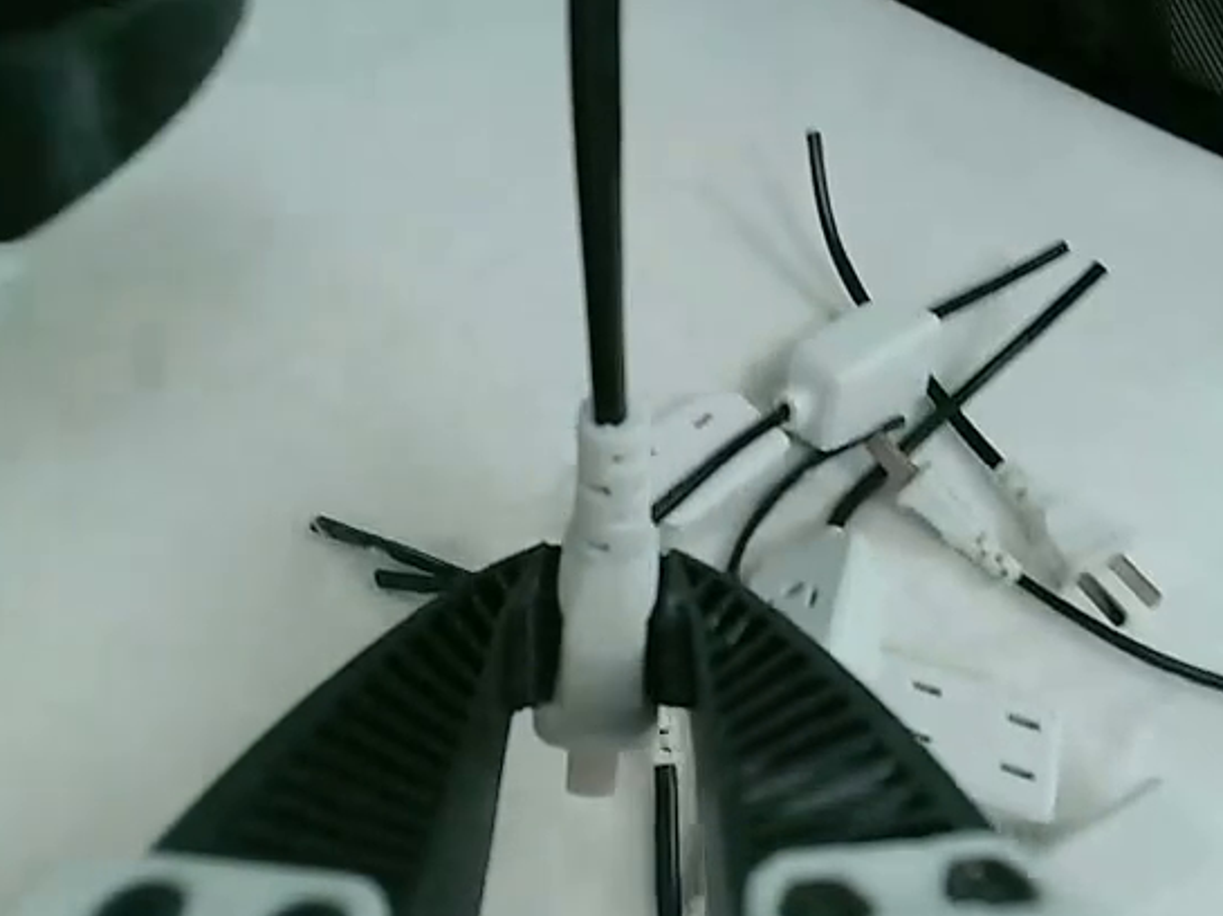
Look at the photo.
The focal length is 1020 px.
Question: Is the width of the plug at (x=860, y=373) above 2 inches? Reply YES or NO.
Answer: NO

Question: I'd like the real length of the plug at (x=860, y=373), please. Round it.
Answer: about 2 inches

